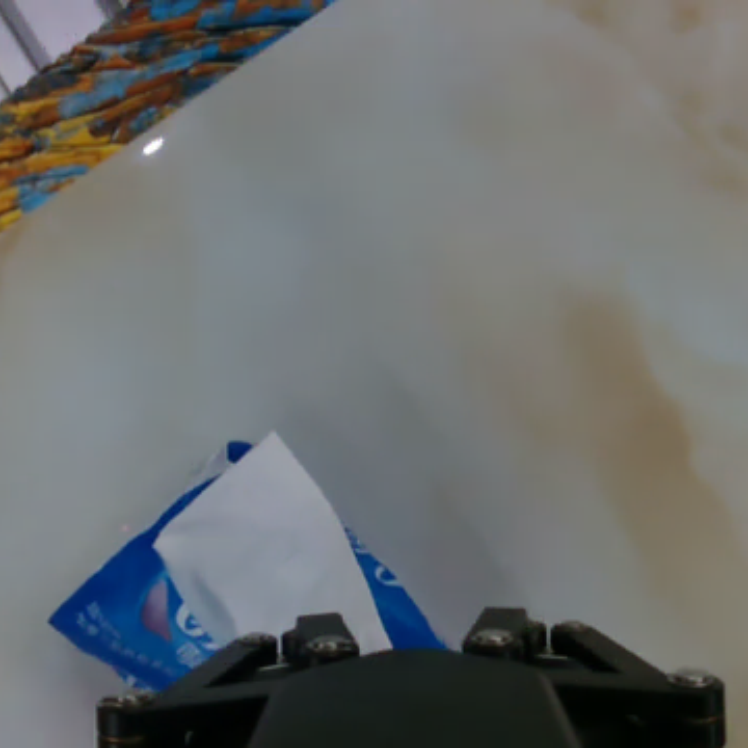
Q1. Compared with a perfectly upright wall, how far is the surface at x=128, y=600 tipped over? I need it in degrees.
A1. 65°

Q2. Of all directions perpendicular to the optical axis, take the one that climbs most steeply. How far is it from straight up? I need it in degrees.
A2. 82°

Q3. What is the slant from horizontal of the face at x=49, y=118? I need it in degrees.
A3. 0°

